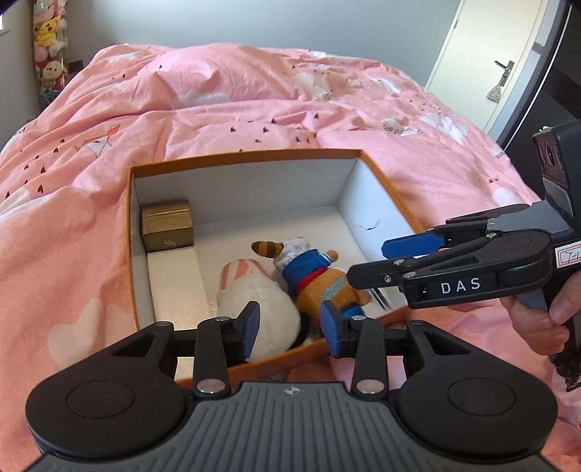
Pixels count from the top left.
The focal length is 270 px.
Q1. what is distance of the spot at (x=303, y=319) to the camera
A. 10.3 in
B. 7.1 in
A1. A

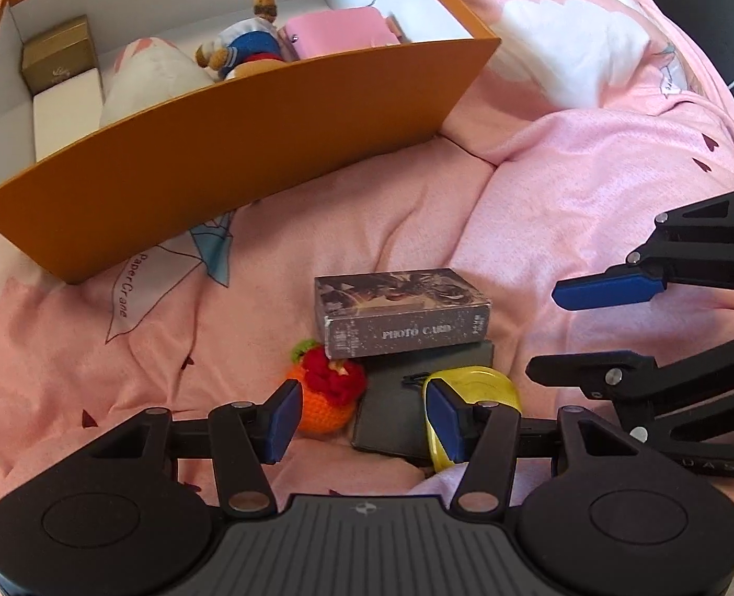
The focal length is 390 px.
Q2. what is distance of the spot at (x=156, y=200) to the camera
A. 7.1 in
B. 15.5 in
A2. A

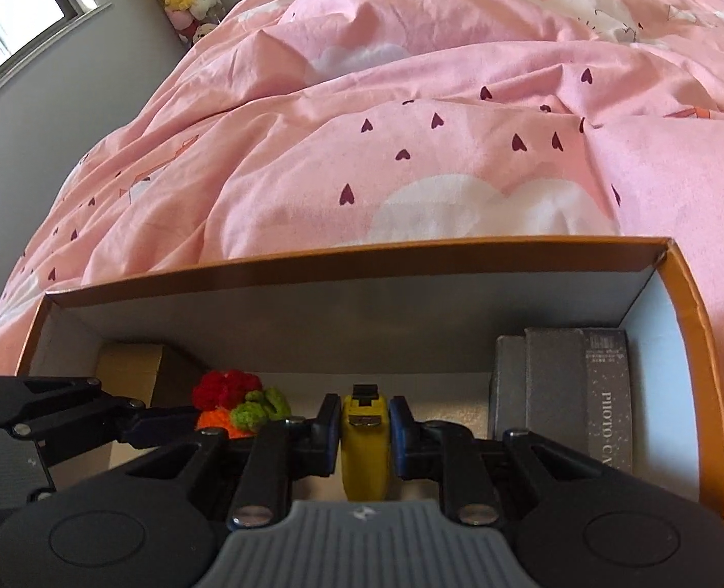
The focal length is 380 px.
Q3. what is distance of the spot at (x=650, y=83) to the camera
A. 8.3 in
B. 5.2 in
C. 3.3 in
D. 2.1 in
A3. A

